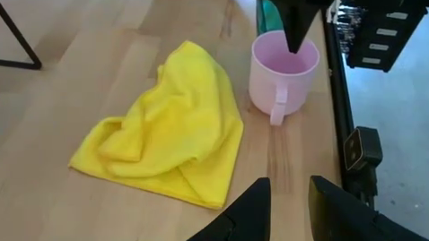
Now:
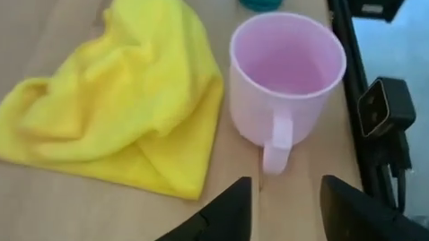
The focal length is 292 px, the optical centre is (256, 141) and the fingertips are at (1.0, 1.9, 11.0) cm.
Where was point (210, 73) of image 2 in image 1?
[233, 118]
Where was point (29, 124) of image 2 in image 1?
[106, 149]
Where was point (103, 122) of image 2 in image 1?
[156, 150]
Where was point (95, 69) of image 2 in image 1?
[152, 112]
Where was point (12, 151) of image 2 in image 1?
[93, 168]
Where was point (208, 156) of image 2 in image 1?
[229, 179]
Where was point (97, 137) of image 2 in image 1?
[151, 161]
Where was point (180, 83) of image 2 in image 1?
[211, 125]
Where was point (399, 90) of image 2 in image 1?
[371, 137]
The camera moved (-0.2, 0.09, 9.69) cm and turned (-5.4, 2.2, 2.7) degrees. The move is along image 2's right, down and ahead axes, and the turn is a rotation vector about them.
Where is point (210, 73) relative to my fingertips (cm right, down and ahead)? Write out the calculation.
Same point in image 1: (233, 118)
Lens distortion: small
With the camera's turn undone = (233, 118) rotated by (5.4, -2.2, -2.7) degrees = (220, 91)
Parallax in y = 91 - 73 = 18 px
Pixels from centre = 91 - 141 = -50 px
Depth = (focal length × move down - pixels from centre × move ahead) / parallax = (292 × 0.09 - (-50) × 9.69) / 18 = (26.28 - (-484.5)) / 18 = 510.78 / 18 = 28.4 cm
Right of the camera = (x - centre x) × depth / focal length = (210 - 256) × 28.4 / 292 = -4.5 cm
Down from the camera = (y - centre y) × depth / focal length = (73 - 141) × 28.4 / 292 = -6.6 cm
From the fingertips = (right, down, depth) - fingertips = (-4.5, -6.6, 28.4) - (1.0, 1.9, 11.0) = (-5.5, -8.5, 17.4) cm
Would the fingertips close on that exact spot? no
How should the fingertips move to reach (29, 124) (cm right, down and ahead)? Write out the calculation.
Same point in image 1: (106, 149)
Lens distortion: small
With the camera's turn undone = (106, 149) rotated by (5.4, -2.2, -2.7) degrees = (91, 129)
Parallax in x = 91 - 29 = 62 px
Pixels from centre = 91 - 256 = -165 px
Depth = (focal length × move right - pixels from centre × move ahead) / parallax = (292 × (-0.2) - (-165) × 9.69) / 62 = (-58.4 - (-1598.85)) / 62 = 1540.45 / 62 = 24.8 cm
Right of the camera ≈ -19.6 cm
Down from the camera ≈ -1.5 cm
From the fingertips = (right, down, depth) - fingertips = (-19.6, -1.5, 24.8) - (1.0, 1.9, 11.0) = (-20.6, -3.4, 13.8) cm
Would the fingertips close on that exact spot? no
